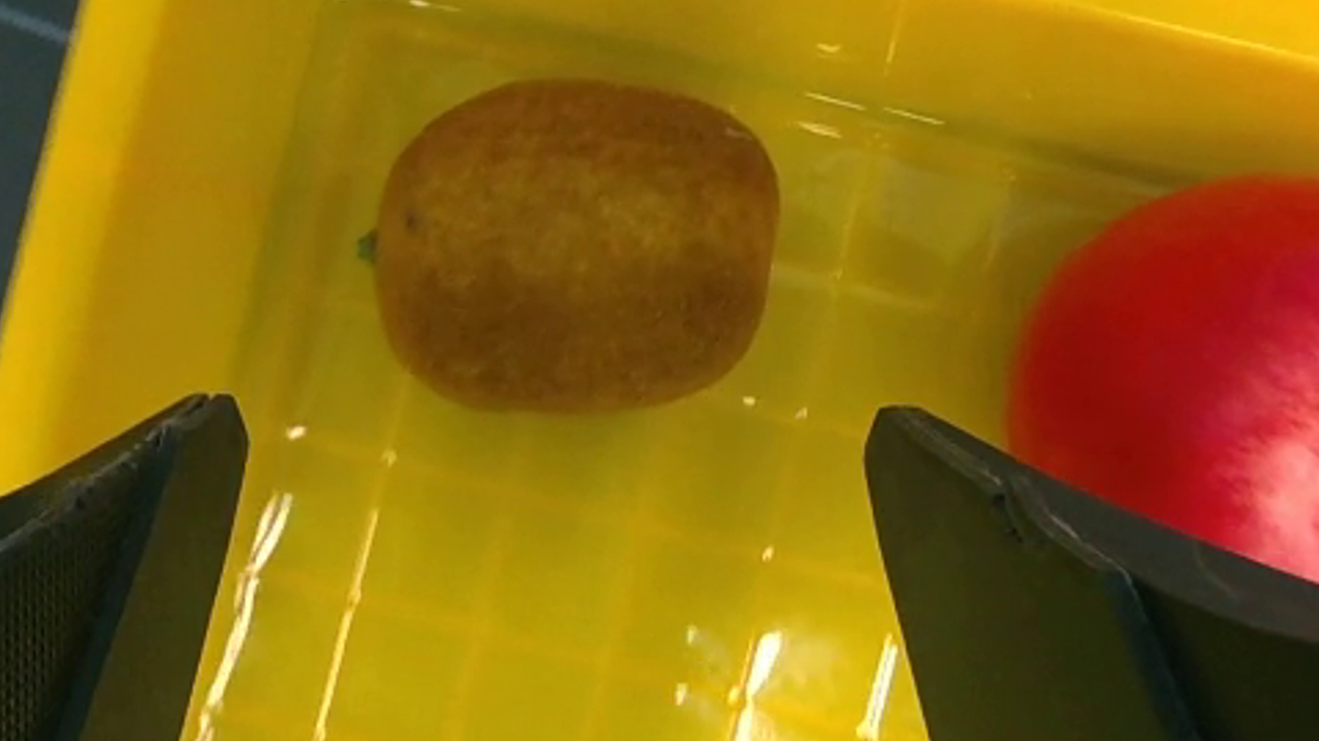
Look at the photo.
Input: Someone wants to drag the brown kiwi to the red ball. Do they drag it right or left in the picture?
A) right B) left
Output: A
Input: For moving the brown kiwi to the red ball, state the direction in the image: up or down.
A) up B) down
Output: B
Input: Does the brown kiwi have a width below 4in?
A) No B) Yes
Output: B
